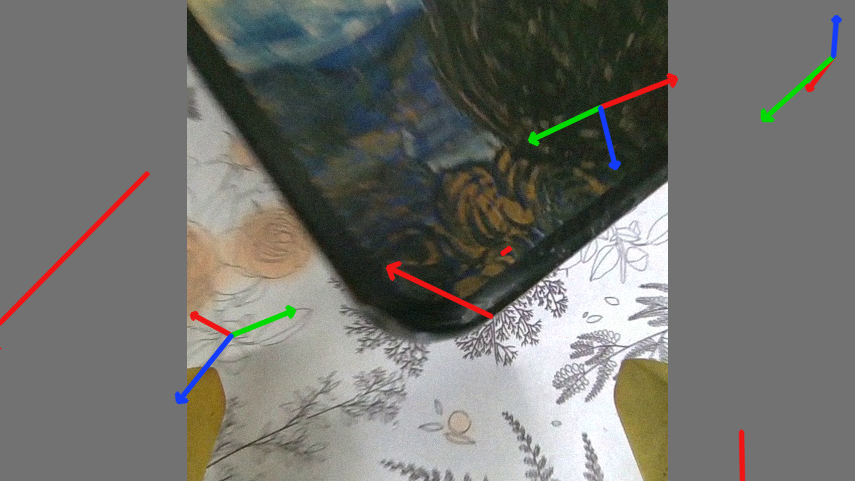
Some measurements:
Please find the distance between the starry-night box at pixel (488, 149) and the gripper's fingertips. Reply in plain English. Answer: The Euclidean distance from the gripper fingertips to the starry-night box at pixel (488, 149) is 59 millimetres.
